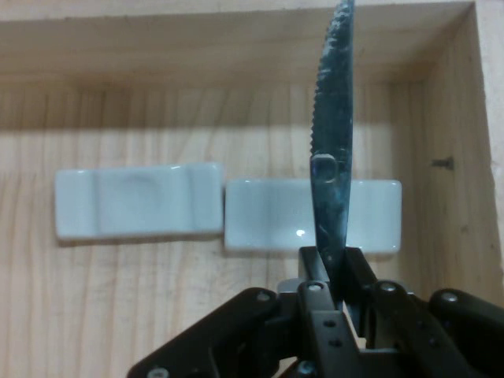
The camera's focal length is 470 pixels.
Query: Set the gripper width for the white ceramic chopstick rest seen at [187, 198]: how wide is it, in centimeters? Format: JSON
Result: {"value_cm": 4.4}
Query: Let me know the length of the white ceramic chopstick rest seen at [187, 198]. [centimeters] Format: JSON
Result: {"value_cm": 10.7}
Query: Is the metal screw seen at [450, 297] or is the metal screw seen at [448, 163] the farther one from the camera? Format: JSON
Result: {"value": "metal screw seen at [448, 163]"}
